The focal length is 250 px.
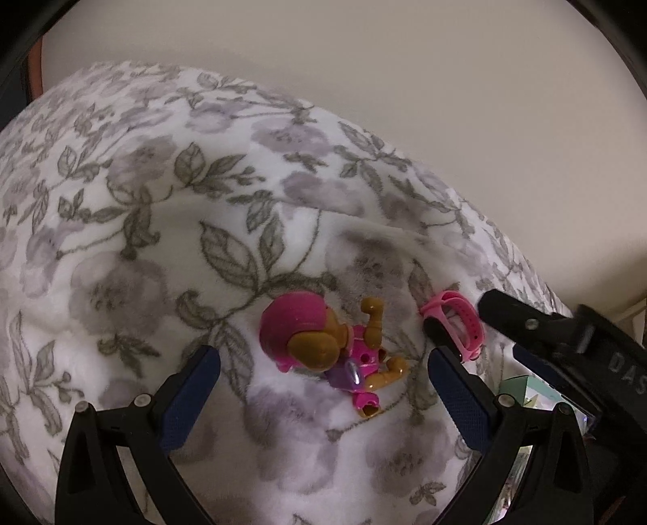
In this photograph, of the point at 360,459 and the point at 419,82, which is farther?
the point at 419,82

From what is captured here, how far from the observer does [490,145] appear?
21.9cm

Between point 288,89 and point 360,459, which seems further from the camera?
point 288,89

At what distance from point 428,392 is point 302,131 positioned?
0.831 ft

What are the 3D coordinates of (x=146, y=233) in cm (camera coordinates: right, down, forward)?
(-11.1, -2.8, 12.7)

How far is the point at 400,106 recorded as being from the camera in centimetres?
23.0

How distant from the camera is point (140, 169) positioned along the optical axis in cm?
14.2

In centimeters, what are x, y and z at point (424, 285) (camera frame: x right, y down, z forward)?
(7.9, 0.6, 18.2)

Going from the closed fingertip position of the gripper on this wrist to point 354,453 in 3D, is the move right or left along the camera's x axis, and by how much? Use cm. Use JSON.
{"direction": "right", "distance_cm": 1.8}

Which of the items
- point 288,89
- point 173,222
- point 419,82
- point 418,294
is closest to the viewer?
point 173,222

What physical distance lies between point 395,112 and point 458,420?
30.2 centimetres

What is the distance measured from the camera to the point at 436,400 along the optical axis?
14.7 centimetres

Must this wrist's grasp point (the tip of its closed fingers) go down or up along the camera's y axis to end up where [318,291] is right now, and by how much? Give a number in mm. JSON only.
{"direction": "up", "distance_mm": 26}

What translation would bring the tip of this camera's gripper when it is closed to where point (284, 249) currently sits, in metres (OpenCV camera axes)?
(-0.024, -0.053, 0.025)

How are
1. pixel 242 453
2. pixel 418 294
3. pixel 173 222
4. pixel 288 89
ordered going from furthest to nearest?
pixel 288 89
pixel 418 294
pixel 173 222
pixel 242 453

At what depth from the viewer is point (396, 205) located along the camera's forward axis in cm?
21.2

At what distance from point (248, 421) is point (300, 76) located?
1.144 feet

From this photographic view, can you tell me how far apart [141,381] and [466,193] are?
37.8 cm

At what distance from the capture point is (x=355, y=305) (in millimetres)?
156

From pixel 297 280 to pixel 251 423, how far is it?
8.7cm

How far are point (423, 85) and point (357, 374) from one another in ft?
0.964

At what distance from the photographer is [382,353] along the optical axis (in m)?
0.136

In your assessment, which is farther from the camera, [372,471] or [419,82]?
[419,82]

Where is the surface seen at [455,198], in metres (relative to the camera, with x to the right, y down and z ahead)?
(0.162, -0.098, 0.262)

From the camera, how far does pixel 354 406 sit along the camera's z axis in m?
0.120

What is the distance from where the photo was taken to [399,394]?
0.141 metres

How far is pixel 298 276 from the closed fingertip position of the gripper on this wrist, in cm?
4.4
